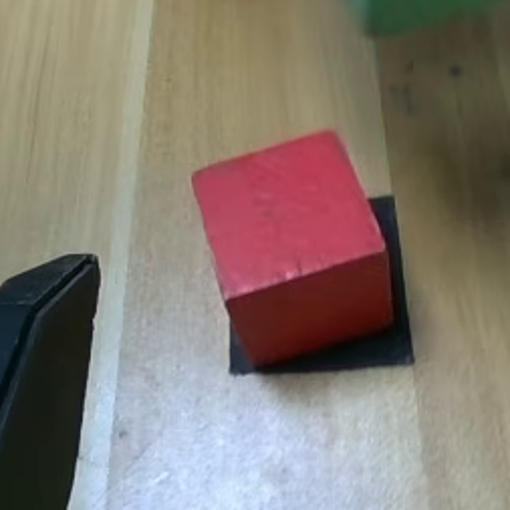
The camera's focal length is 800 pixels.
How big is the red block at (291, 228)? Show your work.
True size ≈ 5.4 cm
Endpoints: (267, 148), (328, 347)
Size in pixels = √((328 - 267)² + (347 - 148)²) = 208 px
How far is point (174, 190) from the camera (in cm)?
25.0
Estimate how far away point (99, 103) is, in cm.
27.5
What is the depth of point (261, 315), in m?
0.192
